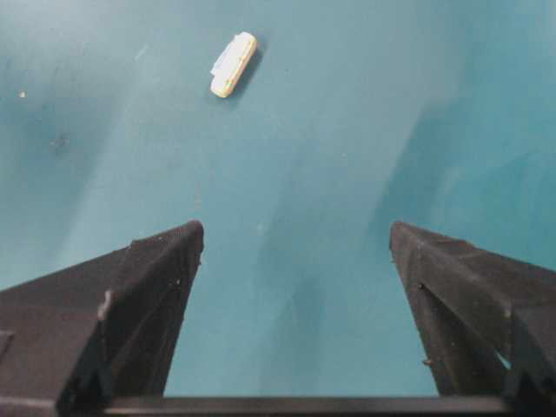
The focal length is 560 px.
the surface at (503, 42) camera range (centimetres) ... 21.3
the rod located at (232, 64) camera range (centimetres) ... 19.6
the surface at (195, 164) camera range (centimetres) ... 20.0
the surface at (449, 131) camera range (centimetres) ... 20.8
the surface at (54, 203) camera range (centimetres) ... 19.5
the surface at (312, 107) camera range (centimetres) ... 20.5
